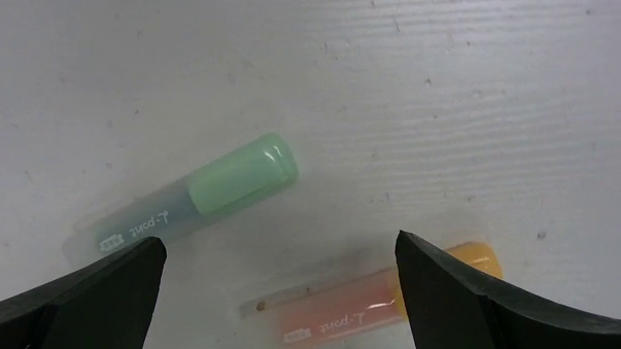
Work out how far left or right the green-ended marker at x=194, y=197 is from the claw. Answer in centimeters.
3.8 cm left to line up with the green-ended marker at x=194, y=197.
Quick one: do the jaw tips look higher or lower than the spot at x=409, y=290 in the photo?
The jaw tips are higher in the photo.
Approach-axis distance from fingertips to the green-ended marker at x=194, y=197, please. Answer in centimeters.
Around 3.1 cm forward.
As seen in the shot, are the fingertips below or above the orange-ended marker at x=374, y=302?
The fingertips appear above the orange-ended marker at x=374, y=302 in the shot.
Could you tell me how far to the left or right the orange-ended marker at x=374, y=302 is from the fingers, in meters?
Just about 0.041 m right.
